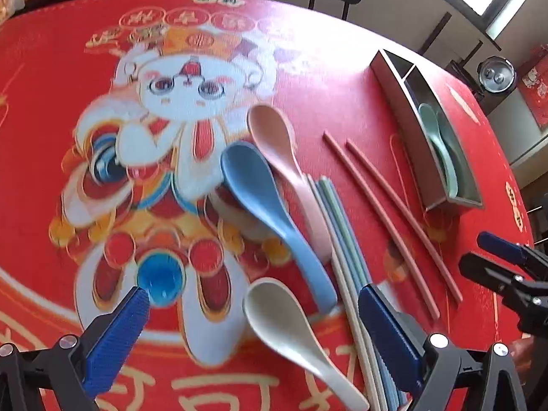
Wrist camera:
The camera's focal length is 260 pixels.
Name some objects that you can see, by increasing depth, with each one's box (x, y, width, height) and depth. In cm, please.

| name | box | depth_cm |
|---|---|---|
| blue spoon | [221, 141, 116, 173] | 19.7 |
| pink chopstick | [323, 130, 117, 191] | 19.9 |
| pink spoon | [248, 105, 84, 158] | 21.9 |
| pink chopstick | [347, 139, 116, 165] | 25.0 |
| utensil tray | [370, 49, 113, 165] | 27.1 |

